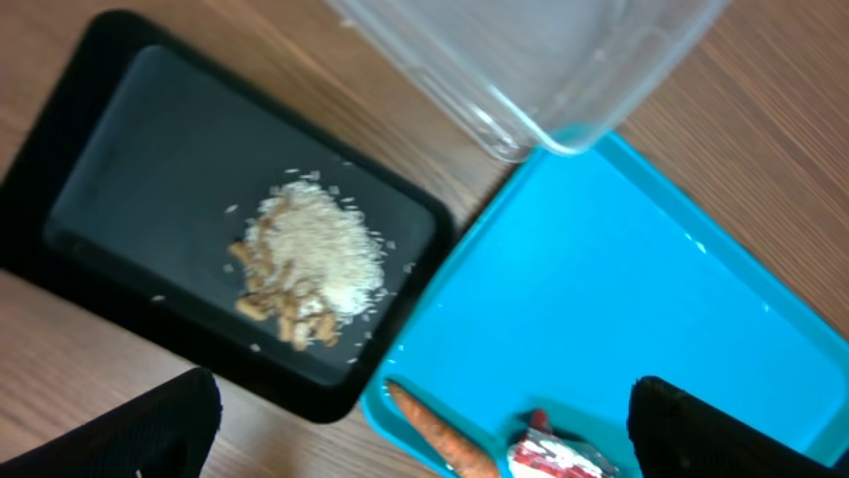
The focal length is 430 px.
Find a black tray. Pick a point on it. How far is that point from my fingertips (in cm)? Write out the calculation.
Where the fingertips would meet: at (422, 392), depth ≈ 9.5 cm
Black tray: at (161, 145), depth ≈ 31.0 cm
Ahead = object depth - fingertip depth = 31.0 - 9.5 = 21.5 cm
Right of the fingertips ≈ -19.1 cm
Down from the fingertips ≈ -10.2 cm
Distance = √(ahead² + right² + down²) = √(21.5² + (-19.1)² + (-10.2)²) = 30.5 cm
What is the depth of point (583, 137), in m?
0.242
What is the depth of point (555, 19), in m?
0.331
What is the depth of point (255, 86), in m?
0.311
